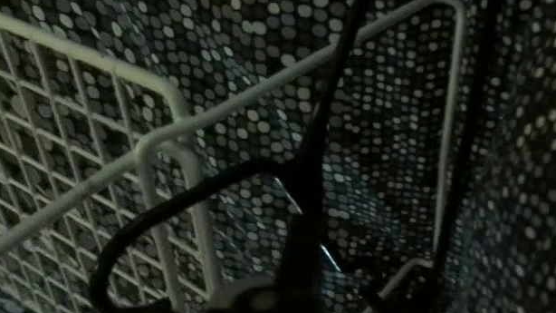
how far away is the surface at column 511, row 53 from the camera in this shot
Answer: I'd say 34.1 centimeters.
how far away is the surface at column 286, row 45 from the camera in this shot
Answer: I'd say 41.9 centimeters.
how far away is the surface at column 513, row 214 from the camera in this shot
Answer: I'd say 24.8 centimeters.
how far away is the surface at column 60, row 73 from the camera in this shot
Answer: I'd say 62.7 centimeters.
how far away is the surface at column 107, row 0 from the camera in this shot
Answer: I'd say 53.1 centimeters.
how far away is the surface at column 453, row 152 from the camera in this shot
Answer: I'd say 41.7 centimeters.
